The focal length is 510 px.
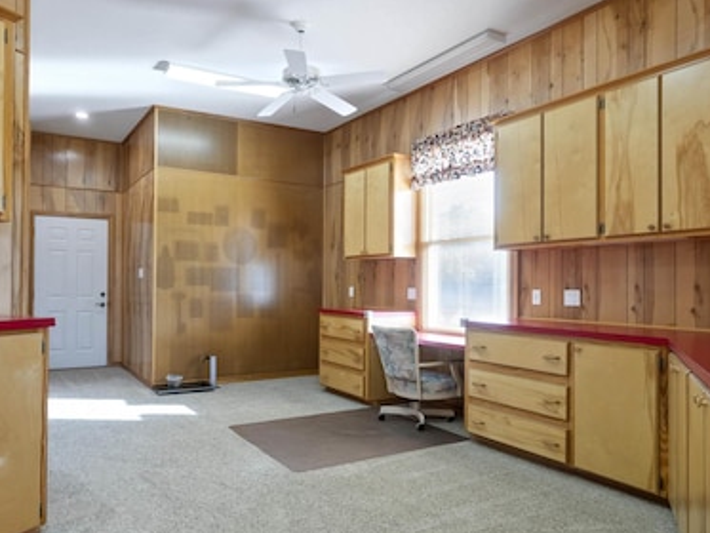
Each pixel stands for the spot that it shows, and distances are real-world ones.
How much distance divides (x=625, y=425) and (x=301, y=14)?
10.8 feet

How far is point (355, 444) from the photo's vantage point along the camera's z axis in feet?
11.6

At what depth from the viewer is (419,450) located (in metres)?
3.48

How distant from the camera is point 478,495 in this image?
2.77 m

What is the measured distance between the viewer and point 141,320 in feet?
18.7

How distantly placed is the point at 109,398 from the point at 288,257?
2608 mm

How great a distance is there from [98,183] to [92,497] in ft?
17.0

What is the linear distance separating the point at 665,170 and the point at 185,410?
12.6 feet

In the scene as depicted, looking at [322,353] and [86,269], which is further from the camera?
[86,269]

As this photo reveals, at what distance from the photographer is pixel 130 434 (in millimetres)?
3505

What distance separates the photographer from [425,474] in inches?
119

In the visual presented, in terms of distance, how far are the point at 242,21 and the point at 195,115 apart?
2147mm

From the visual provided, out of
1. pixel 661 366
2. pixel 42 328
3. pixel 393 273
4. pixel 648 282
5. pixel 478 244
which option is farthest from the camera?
pixel 393 273

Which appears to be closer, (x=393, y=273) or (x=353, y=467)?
(x=353, y=467)

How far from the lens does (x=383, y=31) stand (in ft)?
13.2

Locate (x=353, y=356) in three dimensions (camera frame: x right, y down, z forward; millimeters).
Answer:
(-53, 867, 4902)

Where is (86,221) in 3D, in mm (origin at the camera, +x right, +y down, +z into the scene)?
(-3596, -595, 6434)

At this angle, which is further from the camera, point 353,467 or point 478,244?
point 478,244

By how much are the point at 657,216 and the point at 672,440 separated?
121cm

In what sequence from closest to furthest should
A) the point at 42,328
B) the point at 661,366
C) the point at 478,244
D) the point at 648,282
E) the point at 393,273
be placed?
the point at 42,328
the point at 661,366
the point at 648,282
the point at 478,244
the point at 393,273

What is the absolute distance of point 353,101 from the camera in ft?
18.3

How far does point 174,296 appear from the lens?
17.7 feet

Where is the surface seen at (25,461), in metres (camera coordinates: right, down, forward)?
(-1.36, 0.80, 1.92)
